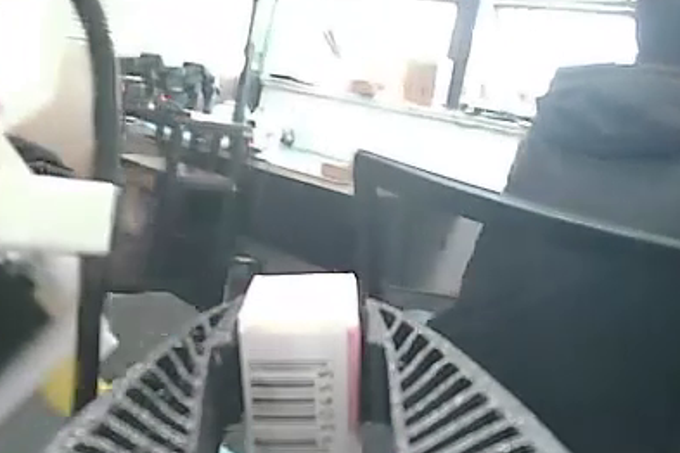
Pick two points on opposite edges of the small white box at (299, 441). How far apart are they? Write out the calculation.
Actual size ≈ 1.7 cm
Opposite edges: (248, 442), (360, 441)
Size in the image = √((360 − 248)² + (442 − 441)²) = 112 px
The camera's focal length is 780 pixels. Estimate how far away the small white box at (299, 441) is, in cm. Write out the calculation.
Distance from the camera = focal length × actual size ÷ size in the image = 780 × 1.7 ÷ 112 = 11.8 cm
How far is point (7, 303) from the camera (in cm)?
12.3
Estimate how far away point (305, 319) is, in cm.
11.7
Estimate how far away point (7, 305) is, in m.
0.12
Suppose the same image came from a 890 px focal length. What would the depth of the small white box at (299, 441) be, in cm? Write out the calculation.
Distance from the camera = focal length × actual size ÷ size in the image = 890 × 1.7 ÷ 112 = 13.5 cm
